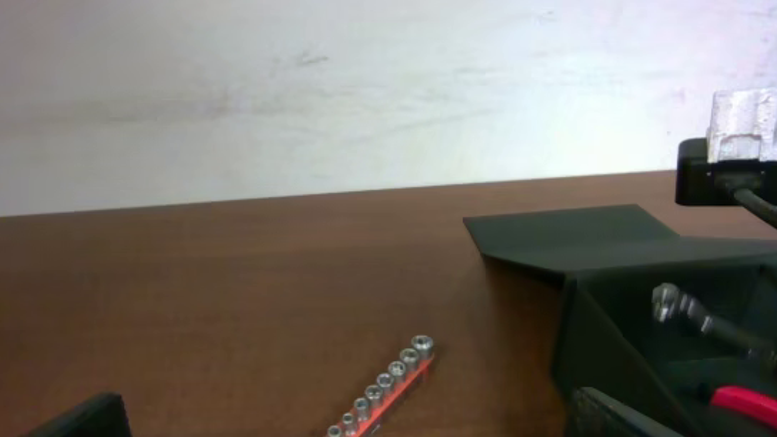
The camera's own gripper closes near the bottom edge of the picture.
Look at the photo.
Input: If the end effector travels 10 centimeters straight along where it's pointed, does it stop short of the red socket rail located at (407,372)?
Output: yes
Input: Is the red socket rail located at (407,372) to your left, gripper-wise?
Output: no
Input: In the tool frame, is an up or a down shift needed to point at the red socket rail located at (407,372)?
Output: down
